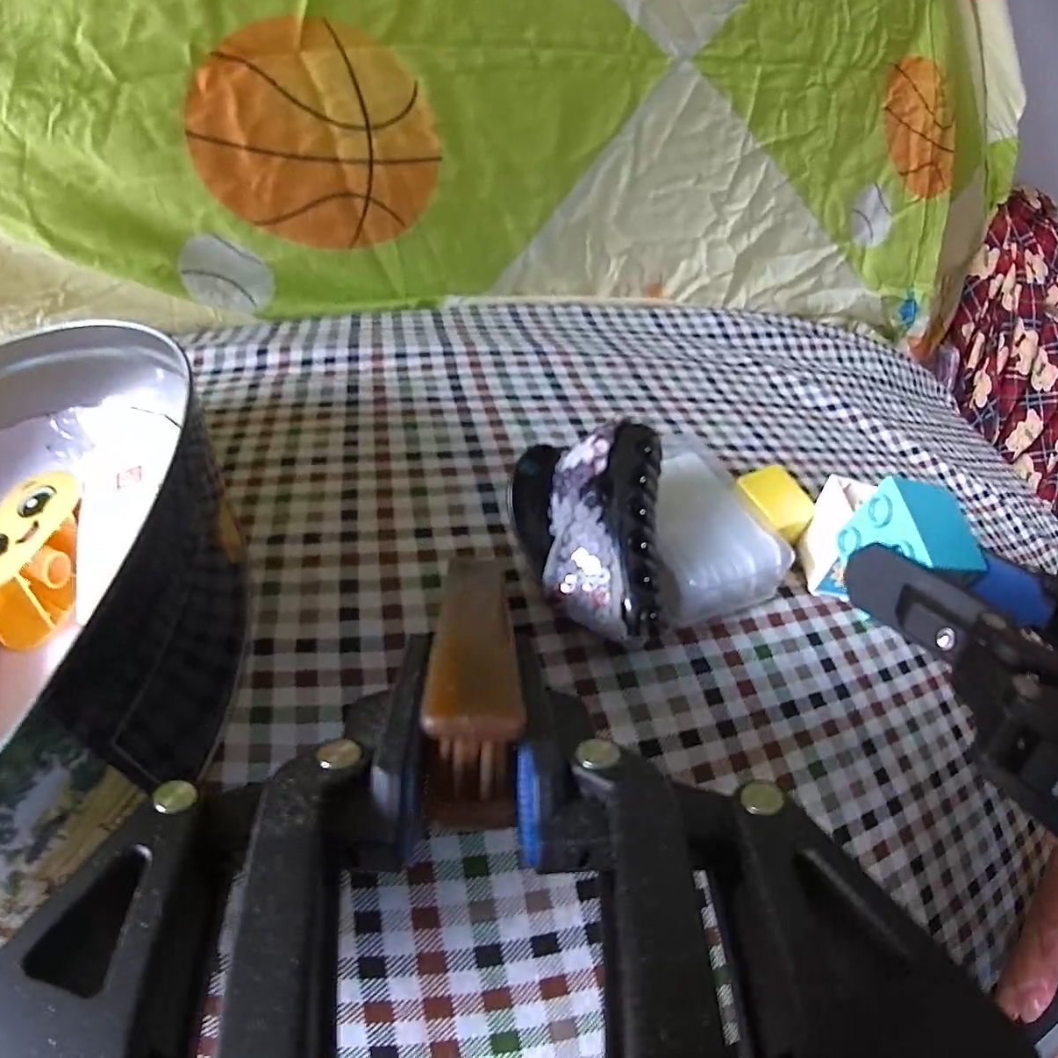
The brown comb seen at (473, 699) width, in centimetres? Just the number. 1.8
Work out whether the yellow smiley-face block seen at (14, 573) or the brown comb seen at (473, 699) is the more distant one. yellow smiley-face block
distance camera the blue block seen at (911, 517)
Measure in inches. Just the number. 4.3
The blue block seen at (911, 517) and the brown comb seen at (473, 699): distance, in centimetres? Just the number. 12.5
